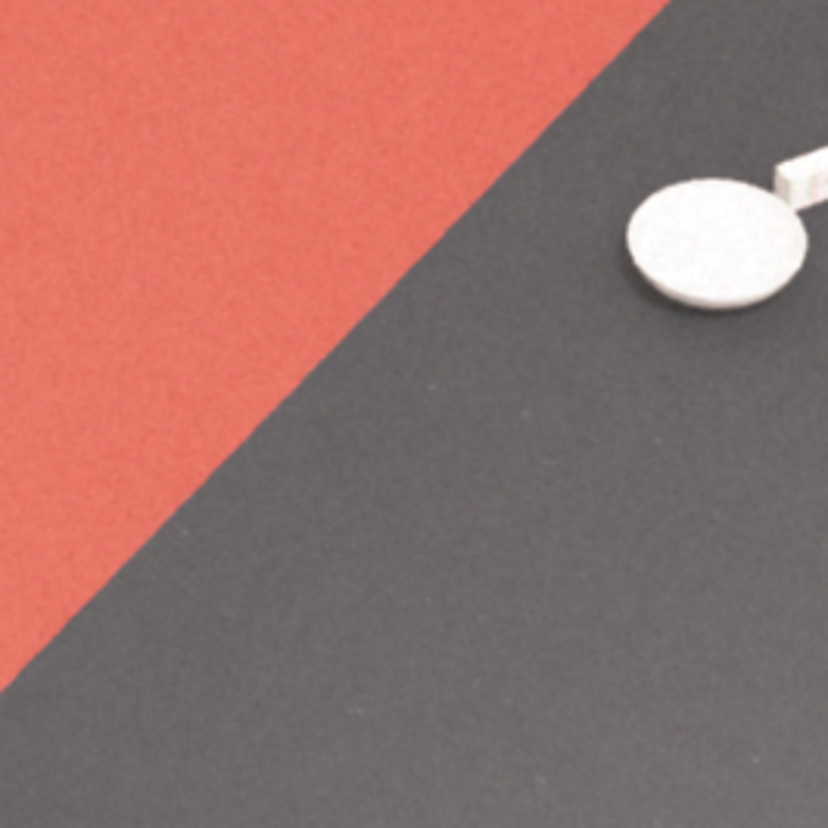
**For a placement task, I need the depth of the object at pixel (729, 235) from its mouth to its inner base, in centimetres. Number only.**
2.2

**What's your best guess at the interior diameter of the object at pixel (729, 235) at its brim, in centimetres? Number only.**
9.7

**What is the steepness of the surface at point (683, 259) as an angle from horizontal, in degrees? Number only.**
0

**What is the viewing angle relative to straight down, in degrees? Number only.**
43

